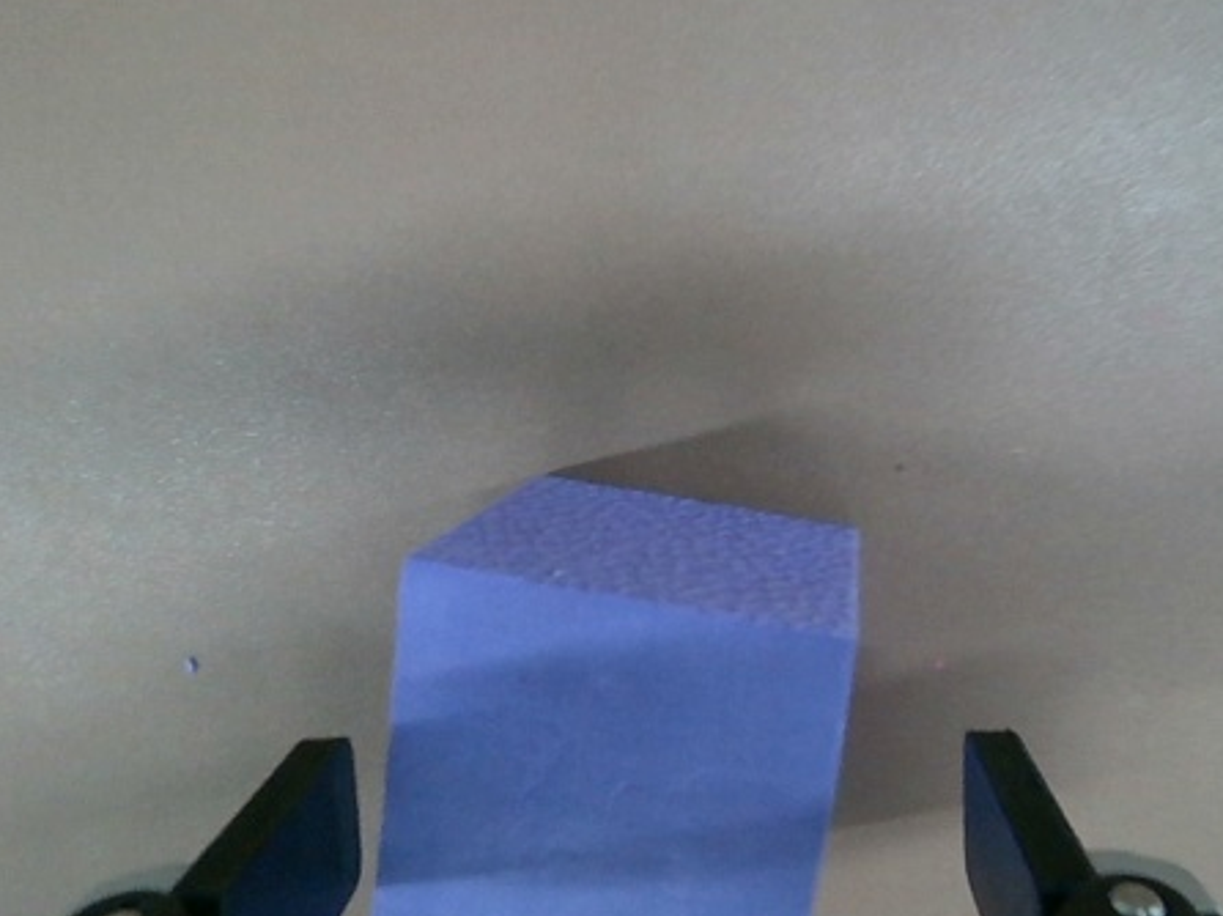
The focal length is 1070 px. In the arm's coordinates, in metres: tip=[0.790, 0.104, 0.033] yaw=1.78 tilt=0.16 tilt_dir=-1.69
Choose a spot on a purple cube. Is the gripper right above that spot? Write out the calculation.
Purple cube: at (615, 763)
Spot straight below the gripper: (660, 755)
Error right in the picture ≈ -0.001 m
Error up in the picture ≈ 0.008 m
Picture right, in the arm's axes = (cos(yaw), sin(yaw)) = (cos(1.78), sin(1.78)) = (-0.208, 0.978)
Picture up, in the arm's axes = (-sin(yaw), cos(yaw)) = (-0.978, -0.208)
Move = error right × picture right + error up × picture up = -0.001 × (-0.208, 0.978) + 0.008 × (-0.978, -0.208) = (-0.008, -0.003) m
Goal = tip + move = (0.790, 0.104) + (-0.008, -0.003) = (0.782, 0.101) m
Length of the move = √((-0.008)² + (-0.003)²) = 0.009 m
Lined up (within 0.02 m)? 0.009 < 0.02, so yes
